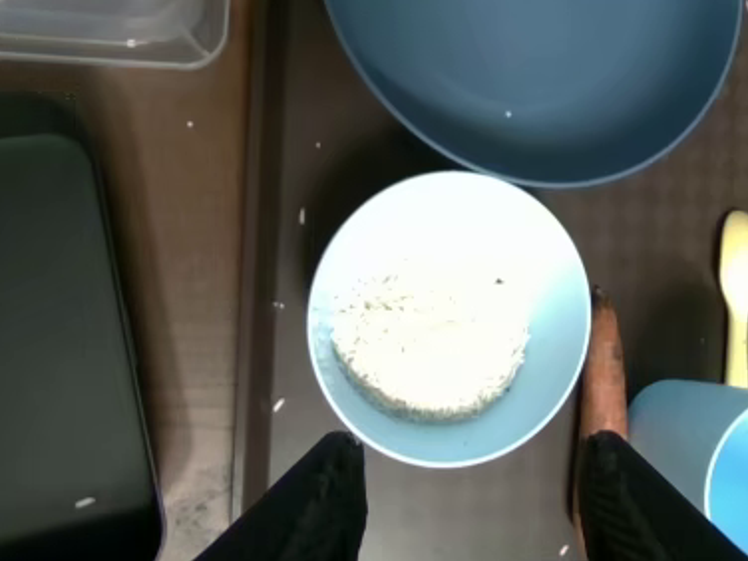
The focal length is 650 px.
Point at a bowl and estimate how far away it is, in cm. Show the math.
Position in the image: (454, 217)
Edge pixels: (449, 172), (449, 466)
Apparent span = 466 - 172 = 294 px
Actual span: about 11.9 cm
Depth = focal length * actual span / apparent span = 650 * 11.9 / 294 = 26.3 cm
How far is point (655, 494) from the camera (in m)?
0.072
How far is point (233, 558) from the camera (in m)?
0.059
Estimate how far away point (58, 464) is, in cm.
25.8
